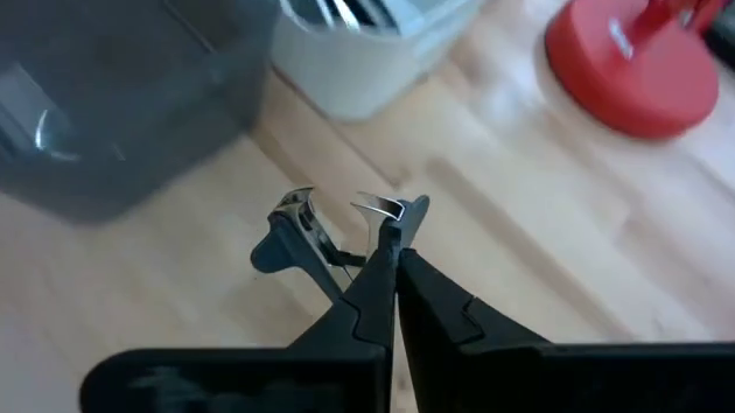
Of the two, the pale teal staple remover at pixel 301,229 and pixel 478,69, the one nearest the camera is the pale teal staple remover at pixel 301,229.
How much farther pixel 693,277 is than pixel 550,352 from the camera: 228 millimetres.
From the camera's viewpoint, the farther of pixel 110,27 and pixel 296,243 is pixel 110,27.
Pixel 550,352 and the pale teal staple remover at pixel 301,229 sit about 107 millimetres from each other.
